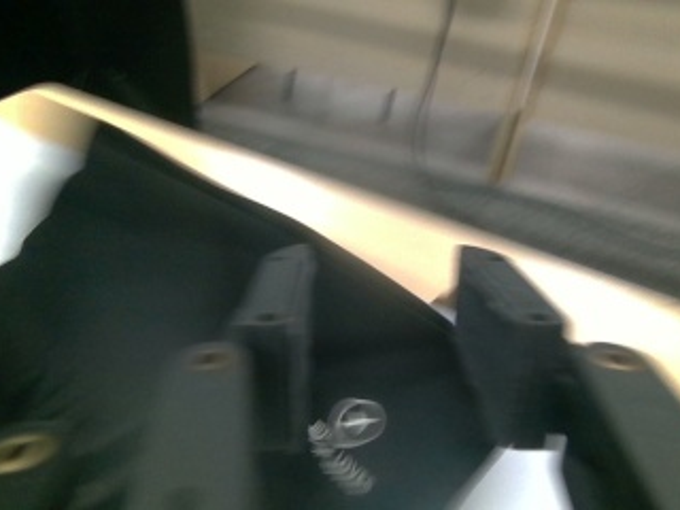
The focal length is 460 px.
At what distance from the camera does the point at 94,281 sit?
259mm

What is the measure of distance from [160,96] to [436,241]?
1.118m

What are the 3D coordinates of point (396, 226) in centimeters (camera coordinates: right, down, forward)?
(4.5, -2.3, 37.1)

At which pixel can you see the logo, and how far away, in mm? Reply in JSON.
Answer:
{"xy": [349, 423], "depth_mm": 215}

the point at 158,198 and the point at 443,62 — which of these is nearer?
the point at 158,198

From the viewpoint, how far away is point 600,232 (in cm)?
133.7

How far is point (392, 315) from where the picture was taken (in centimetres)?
23.5

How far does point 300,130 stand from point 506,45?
29.54 inches

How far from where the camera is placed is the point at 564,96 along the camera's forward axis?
1.228 metres

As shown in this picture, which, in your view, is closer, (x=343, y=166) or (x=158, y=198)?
(x=158, y=198)

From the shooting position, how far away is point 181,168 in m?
0.275

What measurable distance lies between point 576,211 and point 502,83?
17.99 inches

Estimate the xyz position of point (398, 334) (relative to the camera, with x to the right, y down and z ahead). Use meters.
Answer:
(0.029, 0.040, 0.232)

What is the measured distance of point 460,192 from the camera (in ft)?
4.741

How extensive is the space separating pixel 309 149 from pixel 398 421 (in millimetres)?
1439

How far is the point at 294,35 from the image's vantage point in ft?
4.692

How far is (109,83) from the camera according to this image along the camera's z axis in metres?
1.111

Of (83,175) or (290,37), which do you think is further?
(290,37)
